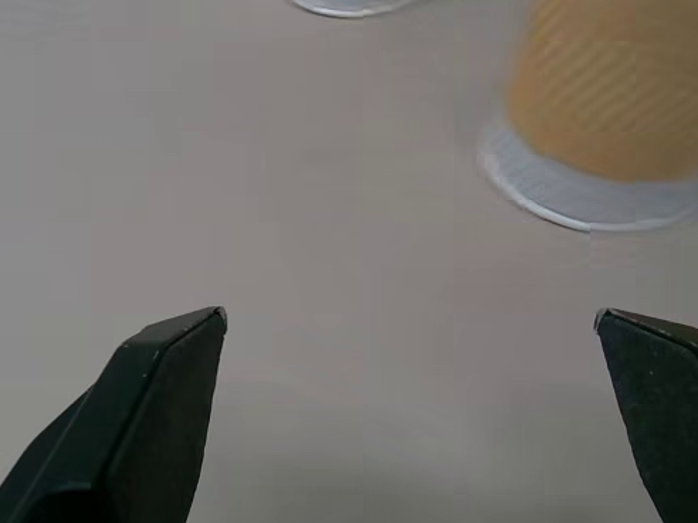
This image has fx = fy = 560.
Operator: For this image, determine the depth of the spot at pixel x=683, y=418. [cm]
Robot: around 7.4 centimetres
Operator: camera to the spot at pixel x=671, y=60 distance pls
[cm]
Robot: around 13.7 centimetres
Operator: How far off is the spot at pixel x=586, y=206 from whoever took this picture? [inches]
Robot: around 6.7 inches
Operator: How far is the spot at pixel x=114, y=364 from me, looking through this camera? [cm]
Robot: around 7.1 centimetres
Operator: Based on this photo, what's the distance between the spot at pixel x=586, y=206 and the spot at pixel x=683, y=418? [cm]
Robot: around 10.6 centimetres
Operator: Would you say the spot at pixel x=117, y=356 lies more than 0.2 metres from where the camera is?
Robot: no
